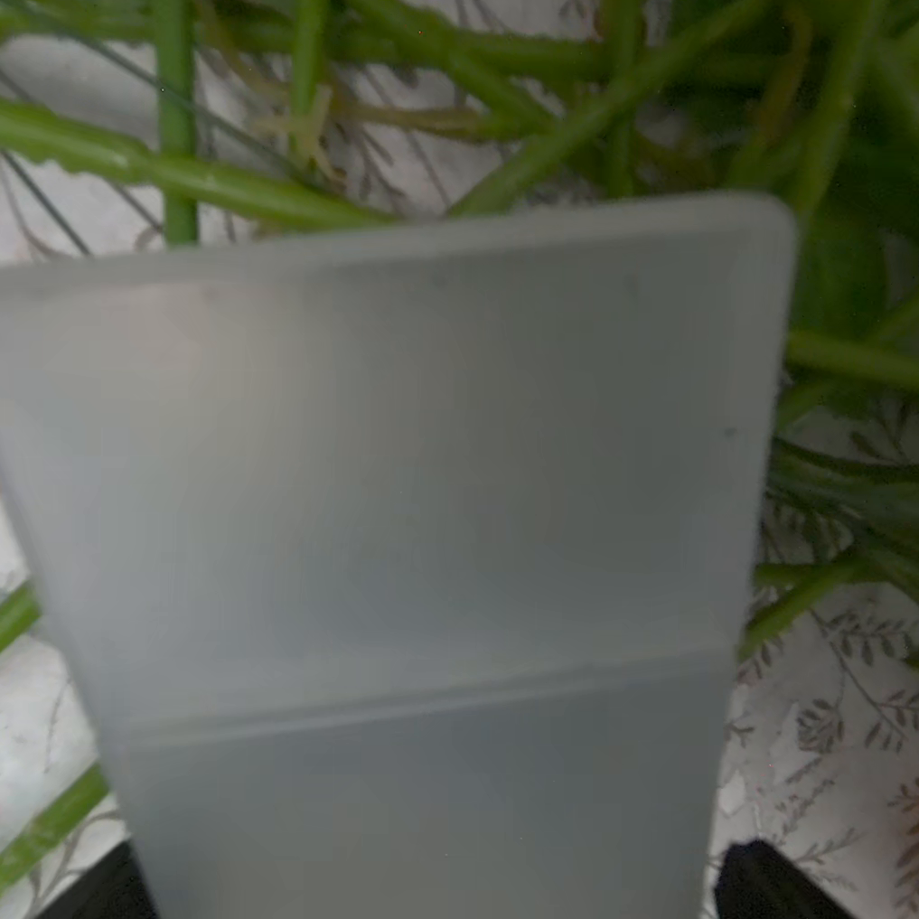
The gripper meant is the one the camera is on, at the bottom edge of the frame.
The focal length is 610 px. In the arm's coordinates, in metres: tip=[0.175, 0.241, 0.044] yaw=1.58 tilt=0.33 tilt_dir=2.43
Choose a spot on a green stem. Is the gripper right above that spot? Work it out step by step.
Green stem: pixel (46, 831)
Where the gripper would land: (417, 743)
Gap right in the image ≈ -0.069 m
Gap up in the image ≈ -0.005 m
Image right, in the arm's axes = (cos(yaw), sin(yaw)) = (cos(1.58), sin(1.58)) = (-0.009, 1.000)
Image up, in the arm's axes = (-sin(yaw), cos(yaw)) = (-1.000, -0.009)
Move = gap right × image right + gap up × image up = -0.069 × (-0.009, 1.000) + (-0.005) × (-1.000, -0.009) = (0.006, -0.069) m
Target = tip + move = (0.175, 0.241) + (0.006, -0.069) = (0.181, 0.172) m
Length of the move = √(0.006² + (-0.069)²) = 0.069 m
Lined up (within 0.02 m)? 0.069 ≥ 0.02, so no
